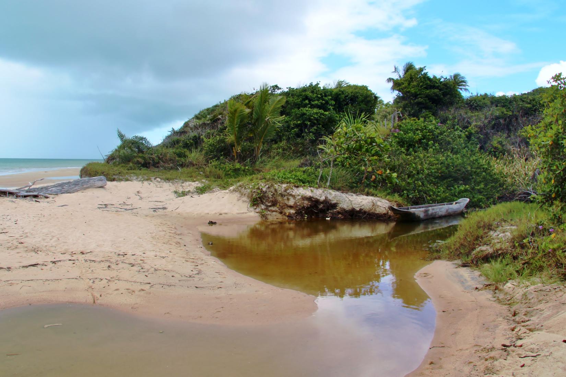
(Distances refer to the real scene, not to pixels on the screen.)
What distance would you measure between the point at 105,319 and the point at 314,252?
450cm

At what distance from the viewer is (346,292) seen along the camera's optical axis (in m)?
5.08

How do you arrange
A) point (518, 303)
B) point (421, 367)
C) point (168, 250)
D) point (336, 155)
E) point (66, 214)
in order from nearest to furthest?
1. point (421, 367)
2. point (518, 303)
3. point (168, 250)
4. point (66, 214)
5. point (336, 155)

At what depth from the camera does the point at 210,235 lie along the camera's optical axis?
8.56 m

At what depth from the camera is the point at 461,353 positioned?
3215 millimetres

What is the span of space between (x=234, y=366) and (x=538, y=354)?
8.20 feet

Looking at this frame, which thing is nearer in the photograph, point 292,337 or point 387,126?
point 292,337

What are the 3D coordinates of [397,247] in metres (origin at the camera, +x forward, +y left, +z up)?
(8.18, -2.75, -1.42)

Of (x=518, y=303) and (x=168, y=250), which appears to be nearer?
(x=518, y=303)

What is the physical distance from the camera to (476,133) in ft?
63.8

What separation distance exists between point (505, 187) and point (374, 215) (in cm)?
617

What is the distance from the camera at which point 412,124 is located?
52.5 ft

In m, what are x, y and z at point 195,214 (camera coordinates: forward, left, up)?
(10.59, 2.74, -0.82)

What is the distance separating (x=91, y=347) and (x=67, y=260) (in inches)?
94.6

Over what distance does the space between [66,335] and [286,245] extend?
16.7ft

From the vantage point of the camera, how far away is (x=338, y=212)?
11.8m

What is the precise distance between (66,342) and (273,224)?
24.9 feet

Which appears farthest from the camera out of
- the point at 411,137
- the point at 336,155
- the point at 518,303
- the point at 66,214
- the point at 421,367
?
the point at 411,137

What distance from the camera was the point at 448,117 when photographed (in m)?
20.4

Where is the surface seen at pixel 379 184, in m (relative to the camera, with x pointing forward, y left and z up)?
(13.12, -3.72, 0.15)

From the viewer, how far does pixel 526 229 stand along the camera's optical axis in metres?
5.21

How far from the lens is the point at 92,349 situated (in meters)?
3.14

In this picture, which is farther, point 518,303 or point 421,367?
point 518,303
